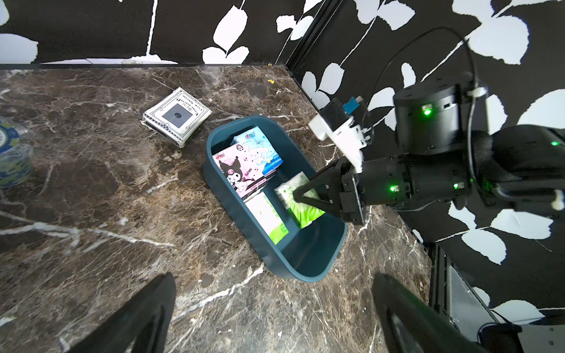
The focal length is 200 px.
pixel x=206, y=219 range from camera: 28.3 centimetres.
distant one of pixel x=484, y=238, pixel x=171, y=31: Pixel x=484, y=238.
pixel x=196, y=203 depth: 28.7 centimetres.
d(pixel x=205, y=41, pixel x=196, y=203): 34.2 centimetres.
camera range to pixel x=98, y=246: 20.9 centimetres.
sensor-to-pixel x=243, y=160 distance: 28.9 centimetres.
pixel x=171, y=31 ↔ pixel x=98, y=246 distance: 35.5 centimetres.
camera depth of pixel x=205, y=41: 43.2 centimetres.
